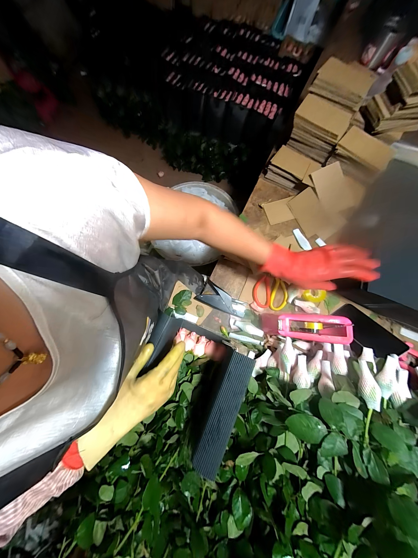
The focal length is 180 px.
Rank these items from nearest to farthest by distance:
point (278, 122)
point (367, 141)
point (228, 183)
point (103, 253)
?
1. point (103, 253)
2. point (367, 141)
3. point (278, 122)
4. point (228, 183)

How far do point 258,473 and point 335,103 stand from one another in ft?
3.151

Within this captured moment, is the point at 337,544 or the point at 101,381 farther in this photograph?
the point at 337,544

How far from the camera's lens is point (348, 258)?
361 mm

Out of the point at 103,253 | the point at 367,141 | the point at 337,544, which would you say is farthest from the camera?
the point at 367,141

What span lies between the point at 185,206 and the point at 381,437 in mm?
528

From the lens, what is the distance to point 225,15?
119.9 cm

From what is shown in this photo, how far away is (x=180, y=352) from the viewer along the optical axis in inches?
13.63

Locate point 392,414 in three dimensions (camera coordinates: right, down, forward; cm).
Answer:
(37.7, 27.7, 37.1)

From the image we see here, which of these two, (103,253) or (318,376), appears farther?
(318,376)

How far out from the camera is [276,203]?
2.017 feet

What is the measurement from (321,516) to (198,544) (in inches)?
9.30

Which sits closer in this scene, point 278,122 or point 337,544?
point 337,544

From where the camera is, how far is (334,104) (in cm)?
51.6

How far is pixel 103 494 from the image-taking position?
416mm

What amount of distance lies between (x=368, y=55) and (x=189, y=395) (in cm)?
135.9

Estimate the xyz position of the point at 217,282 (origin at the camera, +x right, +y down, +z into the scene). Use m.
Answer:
(0.026, 0.010, 0.572)

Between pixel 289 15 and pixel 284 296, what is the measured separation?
189.4 centimetres

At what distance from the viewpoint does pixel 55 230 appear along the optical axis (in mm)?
148

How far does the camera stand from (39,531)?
1090 mm

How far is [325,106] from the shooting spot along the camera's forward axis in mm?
522

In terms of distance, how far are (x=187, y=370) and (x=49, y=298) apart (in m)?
0.408

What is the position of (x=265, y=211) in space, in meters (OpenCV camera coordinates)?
(0.190, -0.226, 0.611)
